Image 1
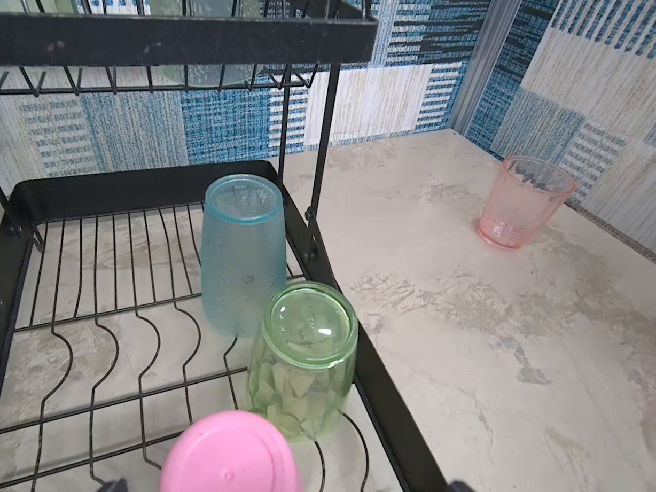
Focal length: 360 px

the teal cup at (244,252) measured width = 2.7 inches
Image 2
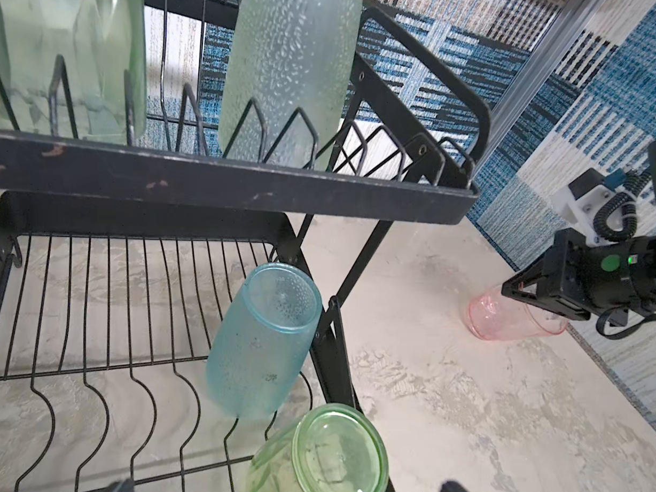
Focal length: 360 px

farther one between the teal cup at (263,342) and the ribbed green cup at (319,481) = the teal cup
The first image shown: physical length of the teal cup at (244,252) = 5.2 inches
